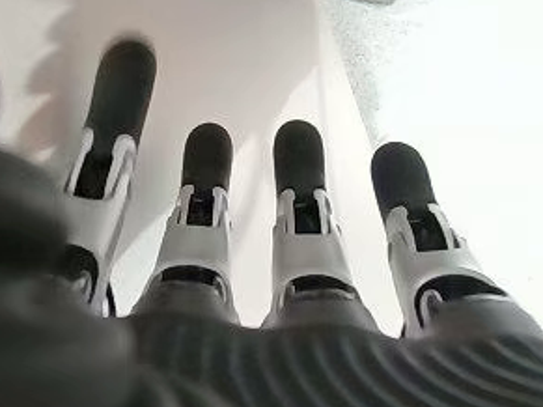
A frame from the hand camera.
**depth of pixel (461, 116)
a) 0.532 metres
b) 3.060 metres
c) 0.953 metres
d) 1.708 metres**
a

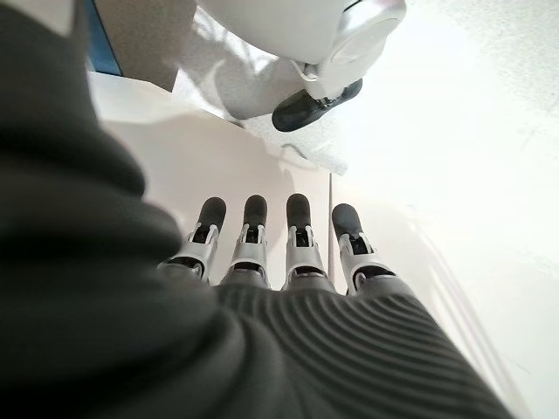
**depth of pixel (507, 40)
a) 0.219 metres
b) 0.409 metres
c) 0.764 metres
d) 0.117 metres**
b

